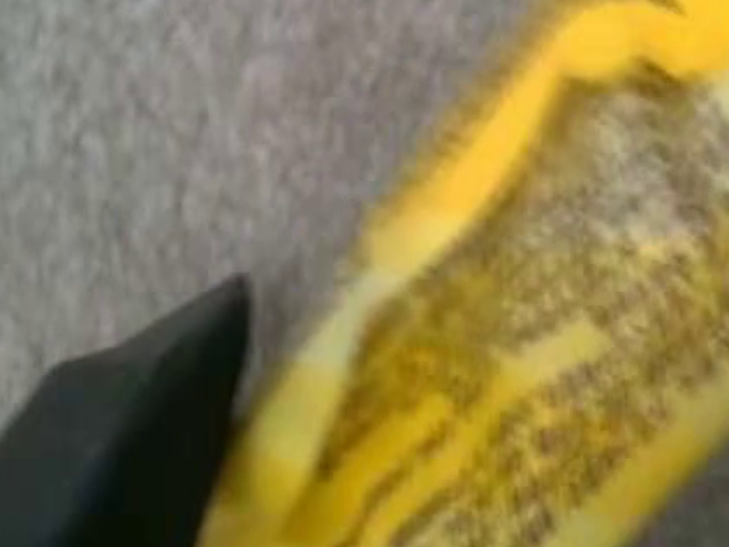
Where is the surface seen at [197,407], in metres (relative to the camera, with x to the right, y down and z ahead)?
(-0.021, 0.013, 0.112)

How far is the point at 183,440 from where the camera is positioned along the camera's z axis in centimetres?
10.7

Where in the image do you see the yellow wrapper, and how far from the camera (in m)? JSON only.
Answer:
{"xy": [570, 375], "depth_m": 0.105}

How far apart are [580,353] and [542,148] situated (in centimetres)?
2.0

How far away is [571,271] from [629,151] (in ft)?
0.044

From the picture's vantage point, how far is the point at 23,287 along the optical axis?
144 millimetres

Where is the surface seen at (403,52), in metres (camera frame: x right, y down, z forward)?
(0.006, -0.024, 0.125)

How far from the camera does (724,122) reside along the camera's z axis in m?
0.100

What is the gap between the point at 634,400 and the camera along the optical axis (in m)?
0.102

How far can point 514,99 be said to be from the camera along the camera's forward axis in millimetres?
108

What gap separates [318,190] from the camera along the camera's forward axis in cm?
13.1

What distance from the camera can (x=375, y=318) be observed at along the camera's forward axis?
11.3 centimetres

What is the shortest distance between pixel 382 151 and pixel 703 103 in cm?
4.7

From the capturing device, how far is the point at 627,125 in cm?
10.4
